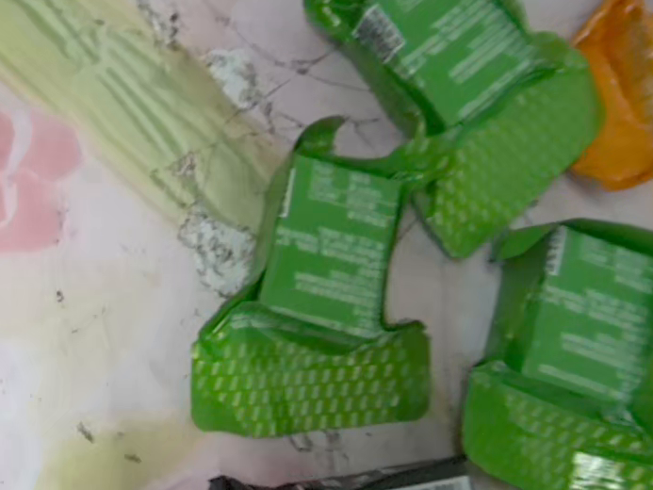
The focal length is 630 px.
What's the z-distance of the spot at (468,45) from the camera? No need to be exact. Approx. 209 millimetres.
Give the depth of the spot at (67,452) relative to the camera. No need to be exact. Approx. 152 millimetres.
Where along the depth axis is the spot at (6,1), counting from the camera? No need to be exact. Approx. 180 millimetres.
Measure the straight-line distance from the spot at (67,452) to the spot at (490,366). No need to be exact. Approx. 115 millimetres.
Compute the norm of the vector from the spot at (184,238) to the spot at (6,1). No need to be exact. Approx. 84 millimetres.
